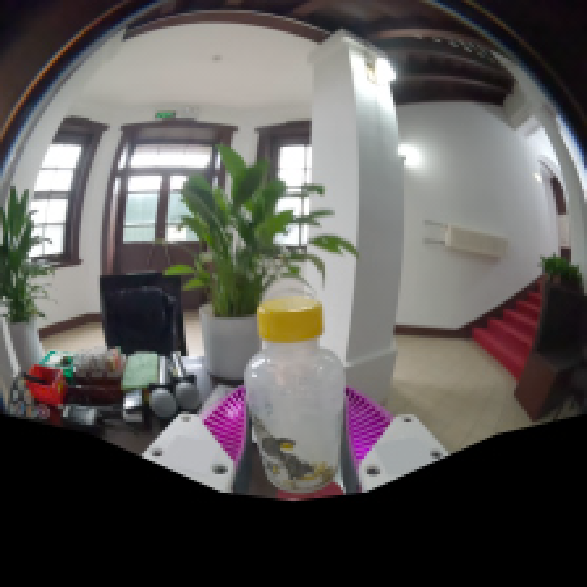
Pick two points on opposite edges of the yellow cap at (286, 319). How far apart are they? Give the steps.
Physical size ≈ 3.0 cm
Opposite edges: (258, 319), (323, 319)
Size in the image = 323 - 258 = 65 px
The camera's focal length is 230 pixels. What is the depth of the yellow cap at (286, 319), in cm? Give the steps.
Distance from the camera = focal length · physical size / size in the image = 230 · 3.0 / 65 = 10.6 cm
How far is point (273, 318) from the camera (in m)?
0.101
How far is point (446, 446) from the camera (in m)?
0.843
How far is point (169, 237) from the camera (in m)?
3.118
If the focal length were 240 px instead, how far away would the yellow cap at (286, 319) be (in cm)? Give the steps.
Distance from the camera = focal length · physical size / size in the image = 240 · 3.0 / 65 = 11.1 cm
